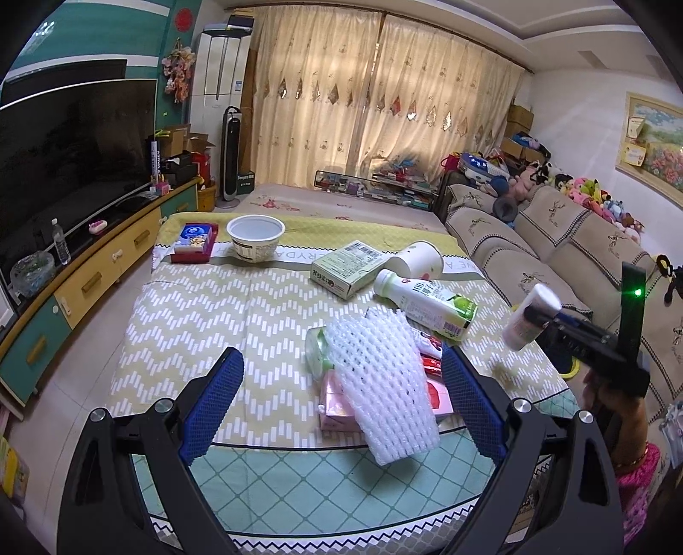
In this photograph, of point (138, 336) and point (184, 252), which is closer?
point (138, 336)

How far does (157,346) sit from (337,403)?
0.215 m

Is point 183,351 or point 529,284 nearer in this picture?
point 183,351

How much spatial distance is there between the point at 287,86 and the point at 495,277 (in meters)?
2.637

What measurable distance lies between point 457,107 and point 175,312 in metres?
3.100

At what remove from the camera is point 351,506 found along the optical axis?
0.159 m

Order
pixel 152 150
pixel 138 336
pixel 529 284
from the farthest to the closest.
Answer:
1. pixel 152 150
2. pixel 529 284
3. pixel 138 336

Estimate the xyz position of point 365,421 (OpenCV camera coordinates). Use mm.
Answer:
(20, 109, 183)

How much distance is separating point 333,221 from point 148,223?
4.855 feet

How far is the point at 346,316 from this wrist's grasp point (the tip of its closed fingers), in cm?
21.9

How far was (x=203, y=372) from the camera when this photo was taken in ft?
0.777

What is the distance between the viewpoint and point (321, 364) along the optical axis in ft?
0.792

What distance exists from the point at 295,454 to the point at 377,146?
3005mm

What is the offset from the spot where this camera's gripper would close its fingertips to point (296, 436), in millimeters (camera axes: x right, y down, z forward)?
(-38, 106, 77)

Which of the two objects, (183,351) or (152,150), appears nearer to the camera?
(183,351)

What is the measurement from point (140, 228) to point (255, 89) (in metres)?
1.981

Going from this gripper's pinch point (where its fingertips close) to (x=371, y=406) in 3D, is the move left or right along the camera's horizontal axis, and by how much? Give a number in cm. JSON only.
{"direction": "right", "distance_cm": 2.6}

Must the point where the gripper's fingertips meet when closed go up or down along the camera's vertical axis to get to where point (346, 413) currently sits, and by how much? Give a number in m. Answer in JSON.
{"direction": "down", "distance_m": 0.076}

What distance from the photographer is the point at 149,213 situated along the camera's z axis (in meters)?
1.320

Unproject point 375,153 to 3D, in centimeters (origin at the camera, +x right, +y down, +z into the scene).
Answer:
(41.0, -144.1, 269.9)

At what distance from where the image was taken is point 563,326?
18.6 cm

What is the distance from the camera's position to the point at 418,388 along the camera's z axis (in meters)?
0.203

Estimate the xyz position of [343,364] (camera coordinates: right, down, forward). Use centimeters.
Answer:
(0.4, 7.0, 21.4)

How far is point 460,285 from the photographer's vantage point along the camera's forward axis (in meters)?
0.464

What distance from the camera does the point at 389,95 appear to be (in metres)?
2.249

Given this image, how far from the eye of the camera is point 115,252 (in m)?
1.078

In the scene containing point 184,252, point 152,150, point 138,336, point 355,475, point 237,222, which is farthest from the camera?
point 152,150
